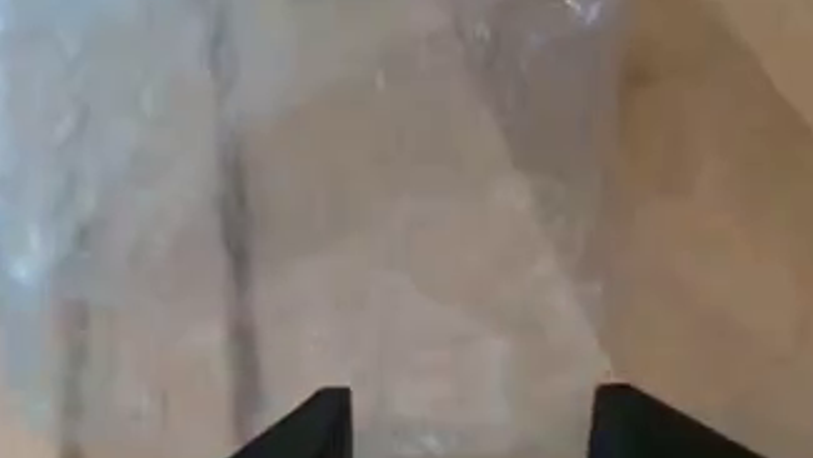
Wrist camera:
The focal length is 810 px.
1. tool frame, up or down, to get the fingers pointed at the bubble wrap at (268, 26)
up
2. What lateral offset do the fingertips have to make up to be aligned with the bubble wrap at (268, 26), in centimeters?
left 3.9
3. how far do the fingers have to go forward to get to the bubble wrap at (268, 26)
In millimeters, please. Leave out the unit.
85
